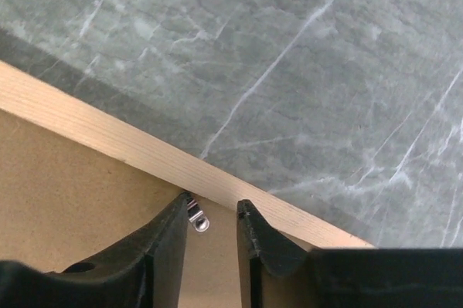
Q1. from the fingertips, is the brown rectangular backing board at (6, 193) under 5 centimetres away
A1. No.

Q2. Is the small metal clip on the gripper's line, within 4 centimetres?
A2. Yes.

